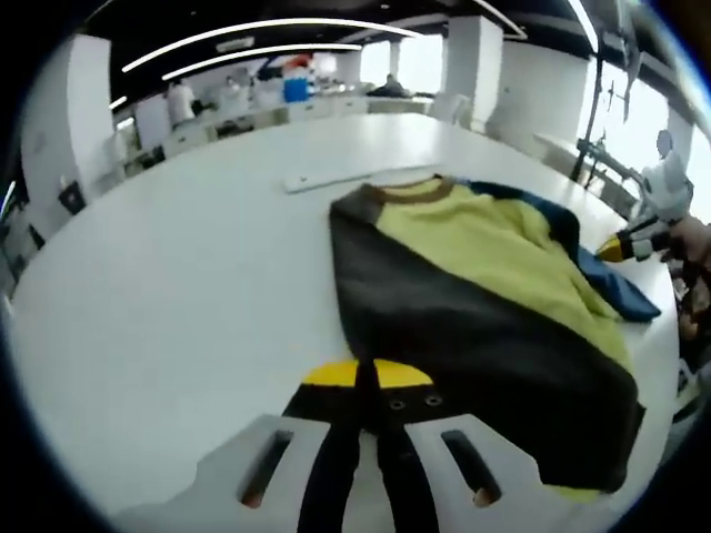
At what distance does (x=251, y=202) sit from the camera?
27.1 cm

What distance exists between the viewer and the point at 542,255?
17.1cm

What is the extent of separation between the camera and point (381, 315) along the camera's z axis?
0.443 ft

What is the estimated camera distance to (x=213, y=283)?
6.69 inches

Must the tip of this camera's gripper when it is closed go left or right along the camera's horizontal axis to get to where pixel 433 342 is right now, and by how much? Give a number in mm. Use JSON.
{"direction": "right", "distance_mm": 41}

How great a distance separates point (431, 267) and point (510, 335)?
8.1cm

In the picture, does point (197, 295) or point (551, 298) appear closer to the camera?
point (551, 298)

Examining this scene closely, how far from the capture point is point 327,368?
0.10 metres

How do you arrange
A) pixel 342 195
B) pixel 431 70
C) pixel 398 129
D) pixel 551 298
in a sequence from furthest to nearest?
pixel 431 70 > pixel 398 129 > pixel 342 195 > pixel 551 298

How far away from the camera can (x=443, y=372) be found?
0.11m

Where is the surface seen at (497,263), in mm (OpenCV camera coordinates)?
(112, 2, 178)

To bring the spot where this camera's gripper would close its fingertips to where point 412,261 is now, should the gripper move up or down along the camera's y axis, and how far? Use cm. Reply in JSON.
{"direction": "up", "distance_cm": 5.0}

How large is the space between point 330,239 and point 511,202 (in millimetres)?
214

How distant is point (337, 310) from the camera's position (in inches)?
6.19

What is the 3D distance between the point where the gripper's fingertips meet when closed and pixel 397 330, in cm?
2.4

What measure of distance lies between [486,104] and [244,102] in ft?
12.54

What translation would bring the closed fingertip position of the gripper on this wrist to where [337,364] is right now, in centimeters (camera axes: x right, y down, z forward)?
(-1.1, -0.1, -1.8)

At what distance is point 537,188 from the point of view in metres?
0.36

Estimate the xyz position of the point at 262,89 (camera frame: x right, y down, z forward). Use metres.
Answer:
(-0.909, -1.535, 1.550)

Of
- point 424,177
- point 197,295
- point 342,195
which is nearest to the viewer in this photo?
point 197,295

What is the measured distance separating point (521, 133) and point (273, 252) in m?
4.84

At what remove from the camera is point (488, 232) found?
21.1 cm

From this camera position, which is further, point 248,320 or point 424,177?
point 424,177

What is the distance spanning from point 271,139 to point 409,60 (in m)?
5.29

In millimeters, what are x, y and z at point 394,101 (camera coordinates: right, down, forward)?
(342, -1791, 2200)

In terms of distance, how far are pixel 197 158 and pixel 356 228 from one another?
586 millimetres
